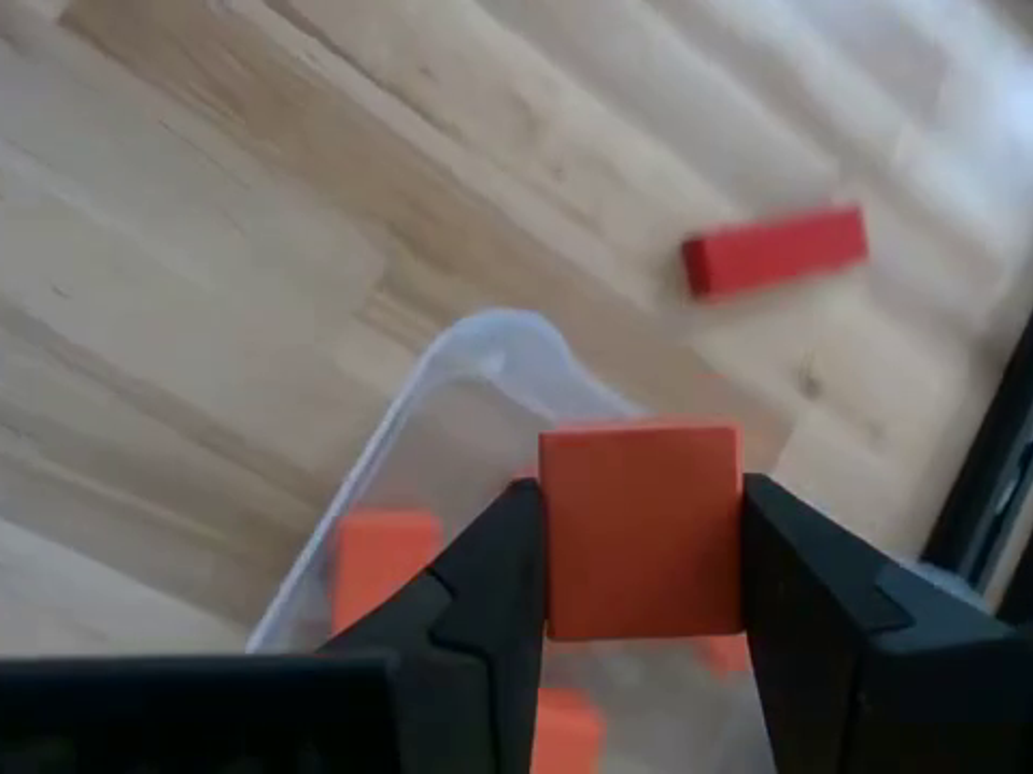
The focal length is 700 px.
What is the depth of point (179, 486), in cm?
21.8
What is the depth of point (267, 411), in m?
0.227
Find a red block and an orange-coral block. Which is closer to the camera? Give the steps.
Red block: pixel (775, 250), depth ≈ 27.3 cm
Orange-coral block: pixel (640, 534), depth ≈ 9.7 cm
Depths: 9.7 < 27.3
Closer: orange-coral block
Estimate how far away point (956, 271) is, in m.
0.324
